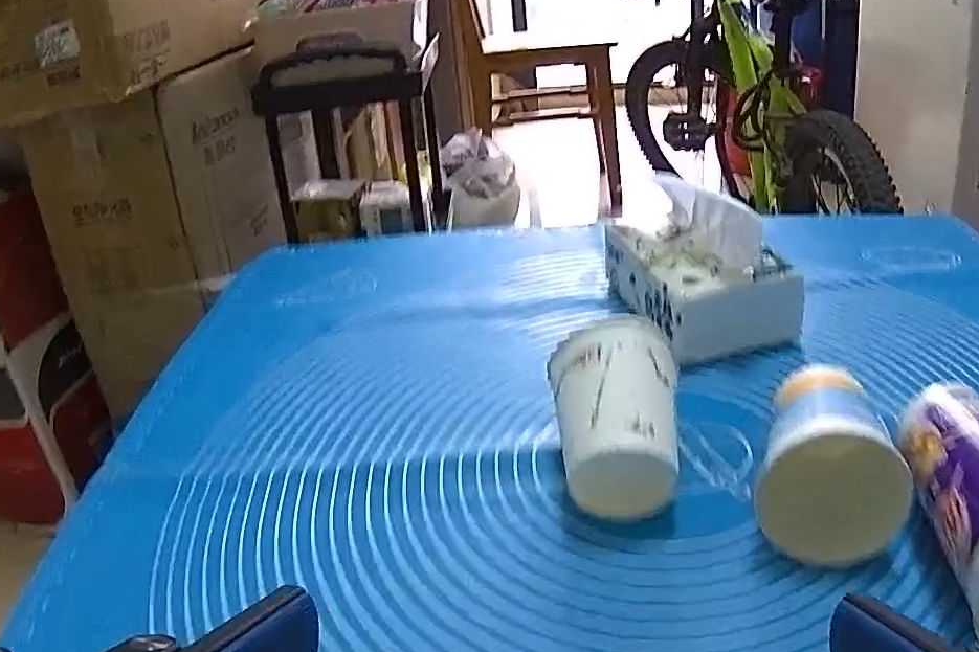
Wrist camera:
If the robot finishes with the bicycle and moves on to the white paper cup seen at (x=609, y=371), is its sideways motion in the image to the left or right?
left
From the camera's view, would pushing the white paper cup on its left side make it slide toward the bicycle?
yes
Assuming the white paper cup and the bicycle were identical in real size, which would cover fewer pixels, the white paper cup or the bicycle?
the bicycle
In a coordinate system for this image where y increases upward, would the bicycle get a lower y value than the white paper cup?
no
